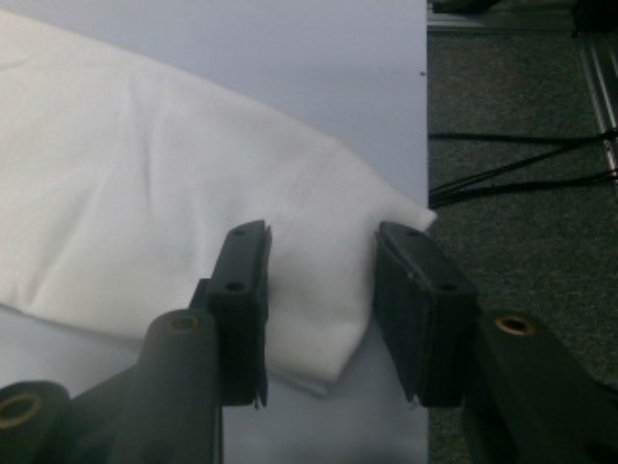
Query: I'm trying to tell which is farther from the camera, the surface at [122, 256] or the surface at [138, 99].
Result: Seen from the camera, of the surface at [122, 256] and the surface at [138, 99] the further one is the surface at [138, 99].
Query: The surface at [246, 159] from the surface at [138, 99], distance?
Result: Between the surface at [246, 159] and the surface at [138, 99], the distance is 0.05 m.
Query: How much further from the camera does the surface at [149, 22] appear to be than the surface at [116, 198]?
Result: The additional distance from the camera to the surface at [149, 22], beyond the surface at [116, 198], is 0.03 m.
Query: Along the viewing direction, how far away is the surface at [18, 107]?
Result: The surface at [18, 107] appears at a camera distance of 0.14 m.
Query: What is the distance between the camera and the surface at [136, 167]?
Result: The camera's distance to the surface at [136, 167] comes out to 0.12 m.
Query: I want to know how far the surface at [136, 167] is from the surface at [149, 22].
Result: The estimated distance from the surface at [149, 22] to the surface at [136, 167] is 0.07 m.
